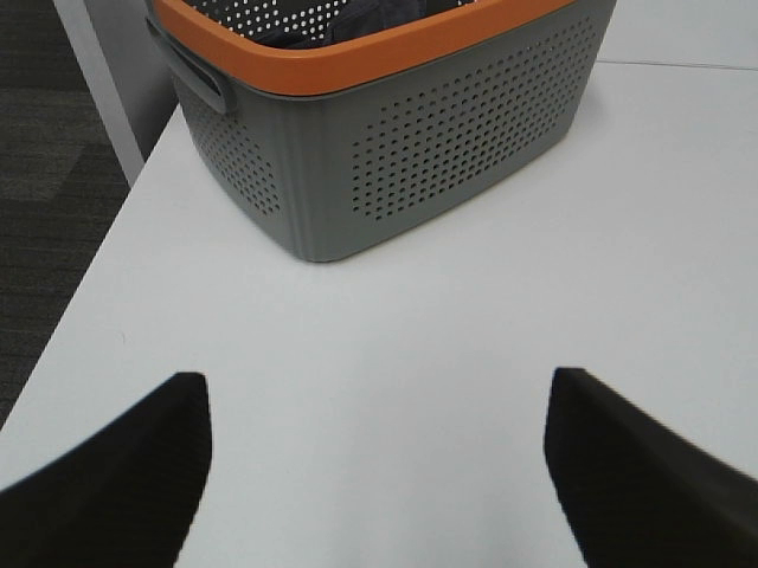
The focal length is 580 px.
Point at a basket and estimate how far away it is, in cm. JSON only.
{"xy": [346, 142], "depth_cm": 38.1}
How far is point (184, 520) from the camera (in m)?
0.107
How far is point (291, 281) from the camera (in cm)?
46.5
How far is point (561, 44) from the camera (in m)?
0.460
